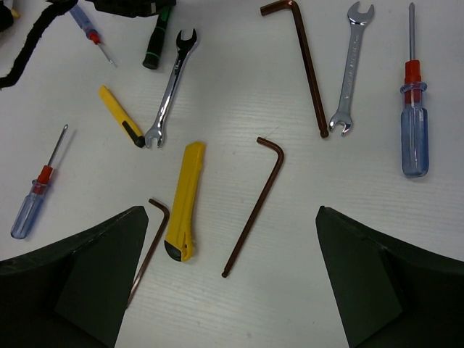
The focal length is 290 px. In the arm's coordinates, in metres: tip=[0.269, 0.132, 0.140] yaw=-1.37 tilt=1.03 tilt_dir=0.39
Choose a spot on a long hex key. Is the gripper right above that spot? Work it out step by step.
Long hex key: pixel (306, 60)
Spot straight below the gripper: (274, 213)
Error right in the image ~ 0.038 m
Error up in the image ~ 0.150 m
Image right, in the arm's axes = (cos(yaw), sin(yaw)) = (cos(-1.37), sin(-1.37)) = (0.199, -0.980)
Image up, in the arm's axes = (-sin(yaw), cos(yaw)) = (0.980, 0.199)
Move = error right * image right + error up * image up = 0.038 * (0.199, -0.980) + 0.150 * (0.980, 0.199) = (0.155, -0.007) m
New position = tip + move = (0.269, 0.132) + (0.155, -0.007) = (0.424, 0.125) m
Length of the move = sqrt(0.155**2 + (-0.007)**2) = 0.155 m
Lined up (within 0.02 m)? 0.155 >= 0.02, so no
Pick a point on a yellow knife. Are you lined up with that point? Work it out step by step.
Yellow knife: pixel (181, 199)
Spot straight below the gripper: (274, 213)
Error right in the image ~ -0.095 m
Error up in the image ~ 0.015 m
Image right, in the arm's axes = (cos(yaw), sin(yaw)) = (cos(-1.37), sin(-1.37)) = (0.199, -0.980)
Image up, in the arm's axes = (-sin(yaw), cos(yaw)) = (0.980, 0.199)
Move = error right * image right + error up * image up = -0.095 * (0.199, -0.980) + 0.015 * (0.980, 0.199) = (-0.004, 0.096) m
New position = tip + move = (0.269, 0.132) + (-0.004, 0.096) = (0.265, 0.228) m
Length of the move = sqrt((-0.004)**2 + 0.096**2) = 0.096 m
Lined up (within 0.02 m)? 0.096 >= 0.02, so no
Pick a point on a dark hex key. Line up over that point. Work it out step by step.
Dark hex key: pixel (255, 211)
Spot straight below the gripper: (274, 213)
Error right in the image ~ -0.018 m
Error up in the image ~ 0.003 m
Image right, in the arm's axes = (cos(yaw), sin(yaw)) = (cos(-1.37), sin(-1.37)) = (0.199, -0.980)
Image up, in the arm's axes = (-sin(yaw), cos(yaw)) = (0.980, 0.199)
Move = error right * image right + error up * image up = -0.018 * (0.199, -0.980) + 0.003 * (0.980, 0.199) = (-0.001, 0.018) m
New position = tip + move = (0.269, 0.132) + (-0.001, 0.018) = (0.268, 0.150) m
Length of the move = sqrt((-0.001)**2 + 0.018**2) = 0.018 m
Already lined up (within 0.02 m)? 0.018 < 0.02, so yes
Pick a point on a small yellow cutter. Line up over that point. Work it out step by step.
Small yellow cutter: pixel (119, 114)
Spot straight below the gripper: (274, 213)
Error right in the image ~ -0.181 m
Error up in the image ~ 0.118 m
Image right, in the arm's axes = (cos(yaw), sin(yaw)) = (cos(-1.37), sin(-1.37)) = (0.199, -0.980)
Image up, in the arm's axes = (-sin(yaw), cos(yaw)) = (0.980, 0.199)
Move = error right * image right + error up * image up = -0.181 * (0.199, -0.980) + 0.118 * (0.980, 0.199) = (0.080, 0.201) m
New position = tip + move = (0.269, 0.132) + (0.080, 0.201) = (0.349, 0.333) m
Length of the move = sqrt(0.080**2 + 0.201**2) = 0.216 m
Already lined up (within 0.02 m)? 0.216 >= 0.02, so no
